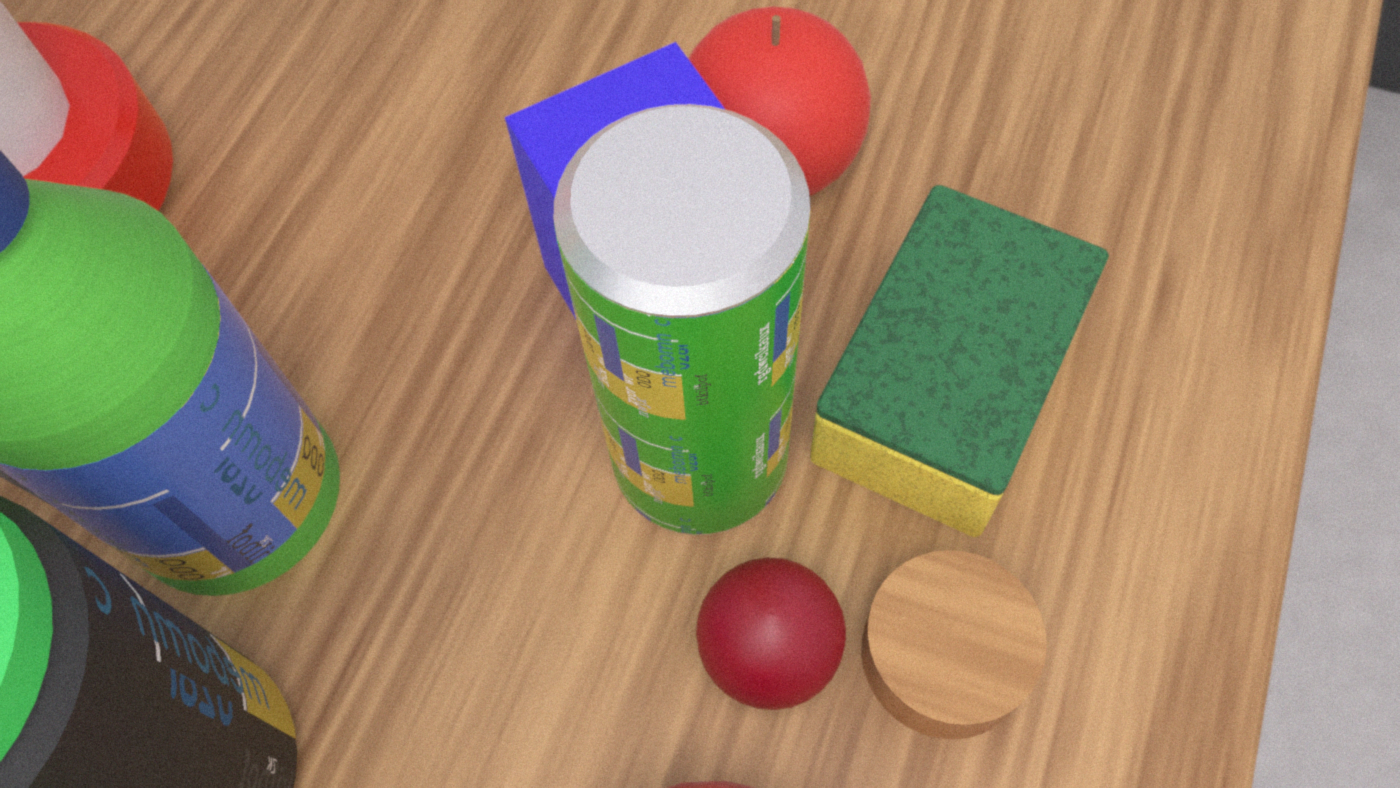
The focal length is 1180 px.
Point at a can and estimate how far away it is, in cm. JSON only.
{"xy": [688, 306], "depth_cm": 23.2}
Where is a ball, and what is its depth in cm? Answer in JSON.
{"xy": [771, 633], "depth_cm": 29.5}
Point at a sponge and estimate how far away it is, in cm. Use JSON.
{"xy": [955, 358], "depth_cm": 32.9}
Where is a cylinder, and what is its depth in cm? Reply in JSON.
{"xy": [952, 644], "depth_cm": 31.2}
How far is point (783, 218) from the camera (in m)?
0.237
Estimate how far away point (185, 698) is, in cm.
25.4
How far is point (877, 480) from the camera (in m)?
0.344
